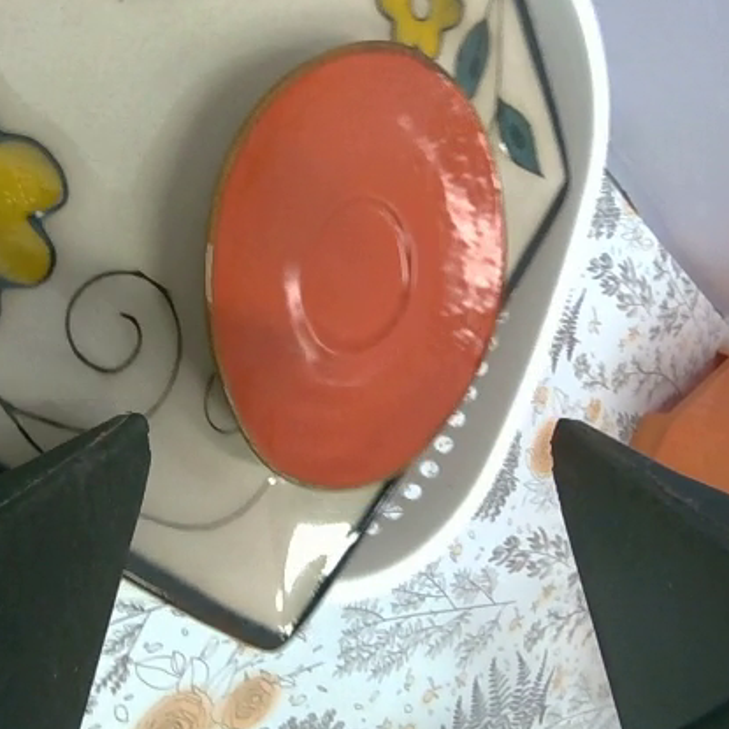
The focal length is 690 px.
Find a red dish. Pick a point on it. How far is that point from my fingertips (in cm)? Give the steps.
Where the fingertips would meet: at (348, 434), depth ≈ 14.9 cm
Red dish: at (359, 229), depth ≈ 18.7 cm
Ahead = object depth - fingertip depth = 18.7 - 14.9 = 3.8 cm
Right of the fingertips ≈ 0.2 cm
Down from the fingertips ≈ -5.1 cm
Distance = √(ahead² + right² + down²) = √(3.8² + 0.2² + (-5.1)²) = 6.4 cm
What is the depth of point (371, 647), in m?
0.381
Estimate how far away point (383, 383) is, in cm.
20.2
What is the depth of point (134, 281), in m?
0.155
